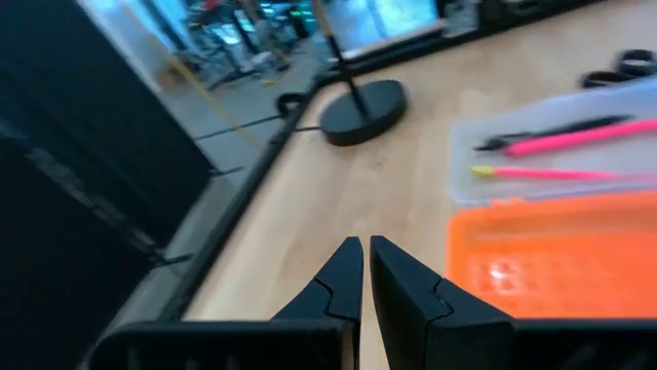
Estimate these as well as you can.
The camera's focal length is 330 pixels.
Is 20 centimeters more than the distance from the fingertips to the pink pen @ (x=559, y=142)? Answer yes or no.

No

